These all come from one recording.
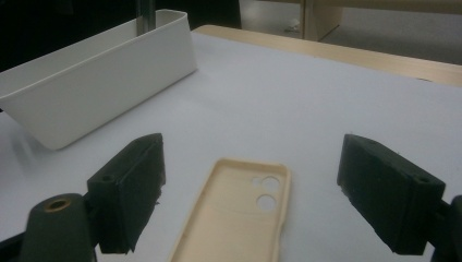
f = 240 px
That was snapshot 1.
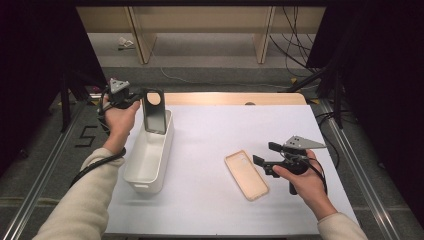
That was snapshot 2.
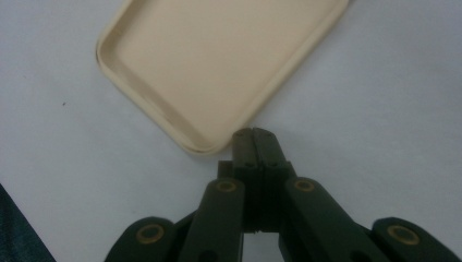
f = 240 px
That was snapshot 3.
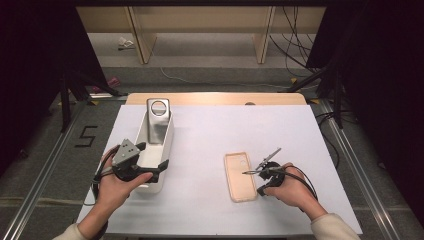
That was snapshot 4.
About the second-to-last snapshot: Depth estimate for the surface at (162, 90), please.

4.8 inches

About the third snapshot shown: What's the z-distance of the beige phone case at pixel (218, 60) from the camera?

4.6 inches

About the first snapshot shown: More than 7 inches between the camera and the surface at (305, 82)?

yep

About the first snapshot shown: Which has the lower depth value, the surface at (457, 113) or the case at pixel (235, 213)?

the case at pixel (235, 213)

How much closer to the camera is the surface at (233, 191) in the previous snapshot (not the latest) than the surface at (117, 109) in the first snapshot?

11.2 inches

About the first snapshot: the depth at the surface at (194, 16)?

50.5 inches

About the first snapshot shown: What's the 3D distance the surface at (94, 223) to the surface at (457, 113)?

13.7 inches

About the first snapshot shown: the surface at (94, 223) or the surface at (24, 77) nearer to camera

the surface at (94, 223)

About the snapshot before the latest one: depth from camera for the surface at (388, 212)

4.1 inches

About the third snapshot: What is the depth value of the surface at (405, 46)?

4.1 inches

